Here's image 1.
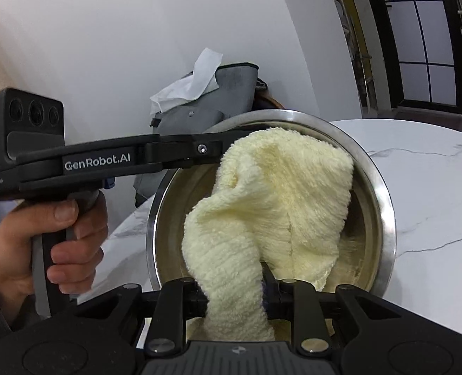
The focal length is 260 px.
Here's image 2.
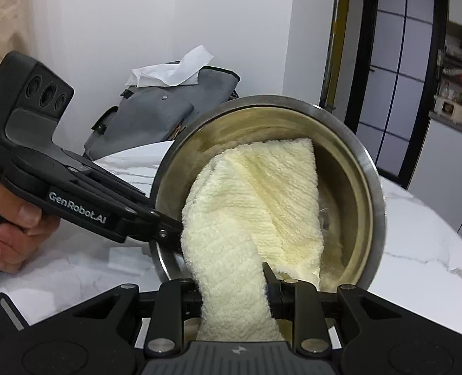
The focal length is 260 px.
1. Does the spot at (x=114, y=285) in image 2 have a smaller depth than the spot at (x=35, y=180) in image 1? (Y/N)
N.
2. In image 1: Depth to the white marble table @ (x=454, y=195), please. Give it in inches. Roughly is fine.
About 7 inches.
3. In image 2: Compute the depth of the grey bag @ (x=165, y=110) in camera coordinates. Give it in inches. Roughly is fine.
About 24 inches.
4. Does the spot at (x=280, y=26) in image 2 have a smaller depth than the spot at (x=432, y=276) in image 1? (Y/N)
N.
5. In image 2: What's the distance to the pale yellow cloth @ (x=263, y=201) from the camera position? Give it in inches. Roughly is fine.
About 5 inches.
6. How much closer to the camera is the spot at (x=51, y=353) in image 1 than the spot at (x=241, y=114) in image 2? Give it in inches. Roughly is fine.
4 inches.
